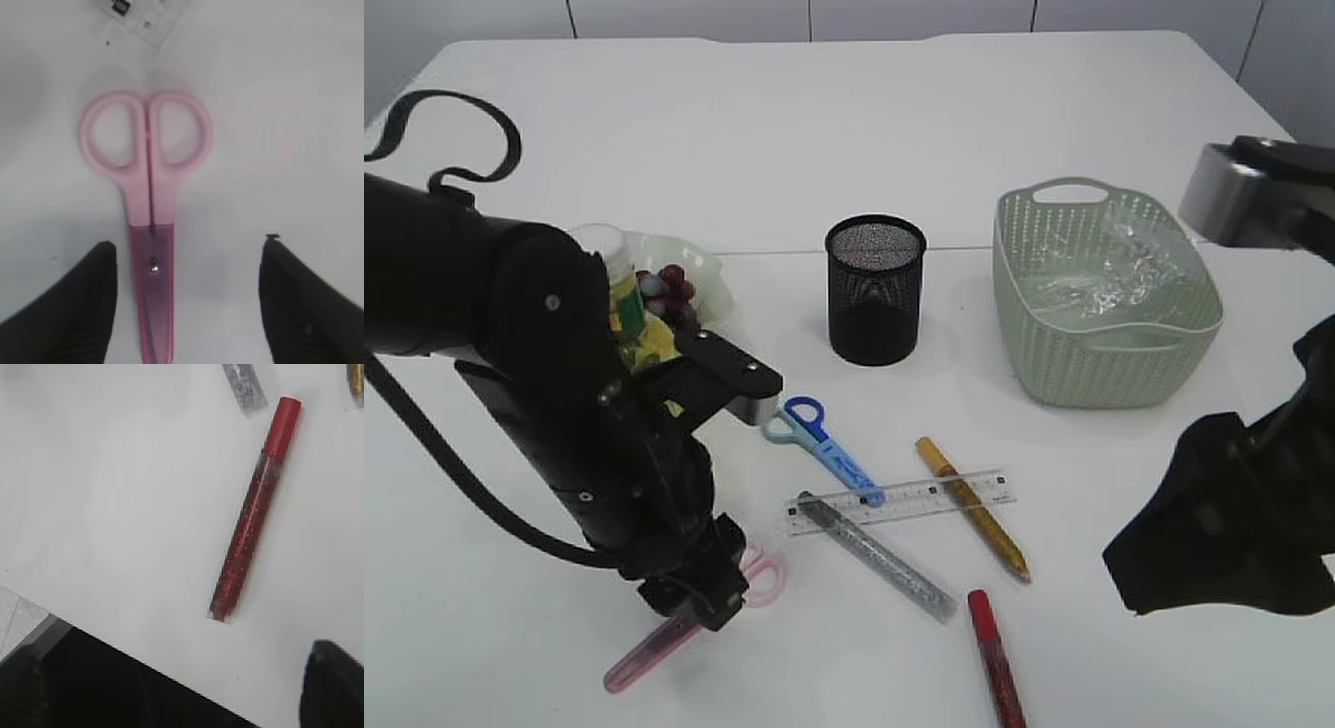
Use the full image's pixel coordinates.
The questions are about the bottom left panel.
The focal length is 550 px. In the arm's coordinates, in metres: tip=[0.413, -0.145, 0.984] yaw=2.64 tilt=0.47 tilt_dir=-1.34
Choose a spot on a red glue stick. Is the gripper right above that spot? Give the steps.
Red glue stick: pixel (253, 509)
Where the gripper would land: (278, 558)
Gap right in the picture ≈ -0.013 m
Gap up in the picture ≈ 0.028 m
Picture right, in the arm's axes = (cos(yaw), sin(yaw)) = (cos(2.64), sin(2.64)) = (-0.877, 0.481)
Picture up, in the arm's axes = (-sin(yaw), cos(yaw)) = (-0.481, -0.877)
Move = gap right · picture right + gap up · picture up = -0.013 · (-0.877, 0.481) + 0.028 · (-0.481, -0.877) = (-0.002, -0.031) m
Goal = tip + move = (0.413, -0.145) + (-0.002, -0.031) = (0.411, -0.176) m
Length of the move = √((-0.002)² + (-0.031)²) = 0.031 m
Lined up (within 0.02 m)? 0.031 ≥ 0.02, so no
